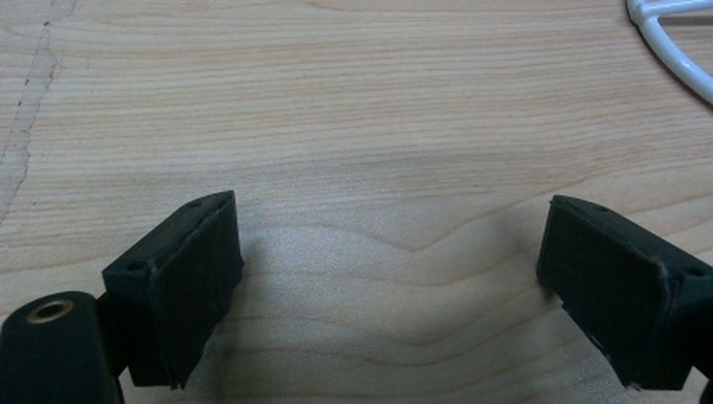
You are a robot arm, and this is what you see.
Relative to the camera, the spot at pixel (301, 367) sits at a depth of 0.11 m.
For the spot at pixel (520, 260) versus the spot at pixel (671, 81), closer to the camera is the spot at pixel (520, 260).
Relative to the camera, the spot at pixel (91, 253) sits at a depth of 0.12 m.
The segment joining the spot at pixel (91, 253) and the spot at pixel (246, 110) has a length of 0.08 m.
